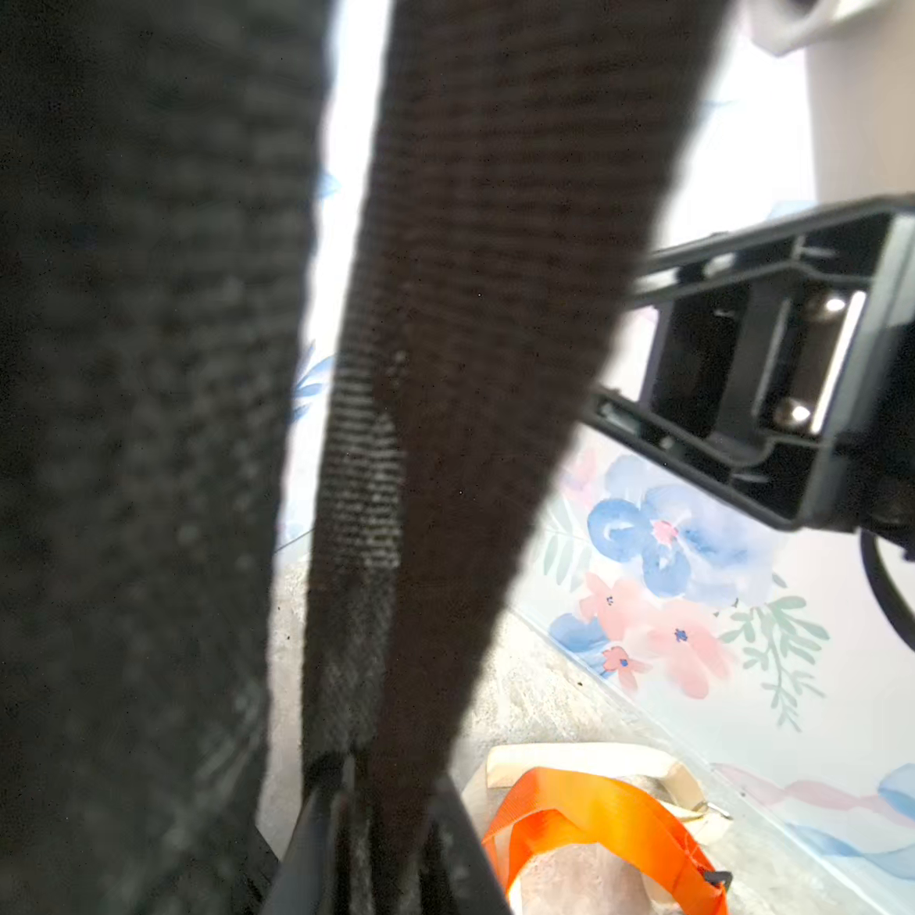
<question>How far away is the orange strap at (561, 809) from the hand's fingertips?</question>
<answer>30.3 centimeters</answer>
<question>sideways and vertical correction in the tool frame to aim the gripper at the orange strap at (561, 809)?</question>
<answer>right by 11.2 centimeters, down by 24.0 centimeters</answer>
